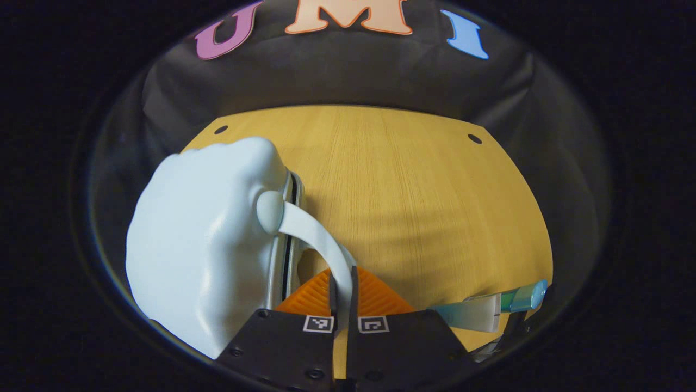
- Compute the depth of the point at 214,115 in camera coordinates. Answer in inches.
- about 17.7 inches
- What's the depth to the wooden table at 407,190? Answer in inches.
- about 11.1 inches
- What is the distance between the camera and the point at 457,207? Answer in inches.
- about 10.4 inches
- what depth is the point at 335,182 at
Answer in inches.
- about 11.3 inches
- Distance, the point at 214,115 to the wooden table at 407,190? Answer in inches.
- about 28.9 inches
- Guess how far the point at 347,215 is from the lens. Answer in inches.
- about 10.0 inches
